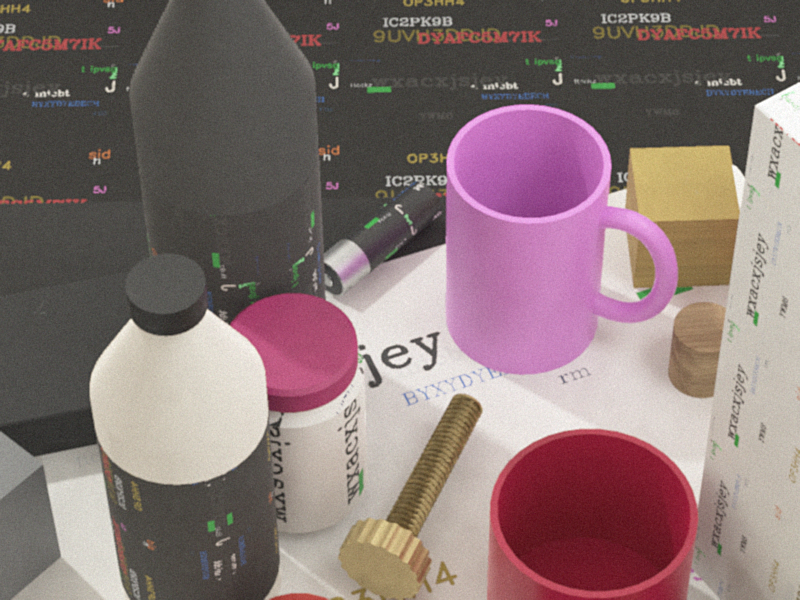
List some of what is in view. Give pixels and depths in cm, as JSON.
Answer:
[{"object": "cylinder", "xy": [696, 348], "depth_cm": 110.8}, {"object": "mug", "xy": [536, 265], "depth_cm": 108.4}]

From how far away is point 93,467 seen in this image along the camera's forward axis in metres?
1.109

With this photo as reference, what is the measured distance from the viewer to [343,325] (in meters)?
1.030

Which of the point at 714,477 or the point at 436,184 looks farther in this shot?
the point at 436,184

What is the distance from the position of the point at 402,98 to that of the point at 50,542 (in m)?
1.469

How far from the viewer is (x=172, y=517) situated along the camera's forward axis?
0.973 meters

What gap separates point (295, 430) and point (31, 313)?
17.5cm

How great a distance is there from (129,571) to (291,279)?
14.2 cm

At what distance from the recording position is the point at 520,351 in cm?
112.9

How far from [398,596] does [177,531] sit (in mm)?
122

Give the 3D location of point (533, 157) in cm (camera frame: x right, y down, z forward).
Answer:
(6.2, -6.6, 113.1)

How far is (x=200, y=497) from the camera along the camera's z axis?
96.5 cm

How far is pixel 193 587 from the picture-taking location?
1011mm

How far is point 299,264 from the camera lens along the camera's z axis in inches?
41.29

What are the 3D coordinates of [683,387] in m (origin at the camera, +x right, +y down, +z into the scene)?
(0.131, 0.040, 1.131)

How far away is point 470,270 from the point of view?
3.618 feet

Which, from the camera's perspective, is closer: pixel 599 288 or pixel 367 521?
pixel 367 521
